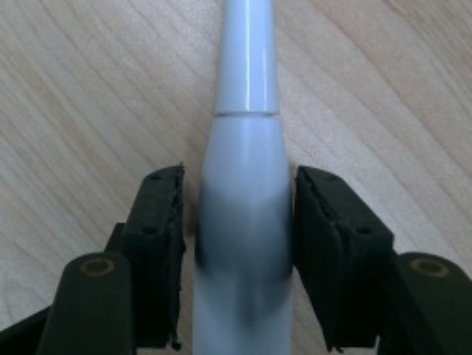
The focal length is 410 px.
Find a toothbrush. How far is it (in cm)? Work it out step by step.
Position in the image: (242, 259)
Endpoints: (203, 173), (288, 175)
Size in the image = sqrt((288 - 203)^2 + (175 - 173)^2) = 85 px
Physical size: about 1.8 cm
Distance from the camera = focal length * physical size / size in the image = 410 * 1.8 / 85 = 8.7 cm
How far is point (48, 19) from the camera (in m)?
0.109
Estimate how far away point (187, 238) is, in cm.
9.7
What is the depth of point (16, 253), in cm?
11.4
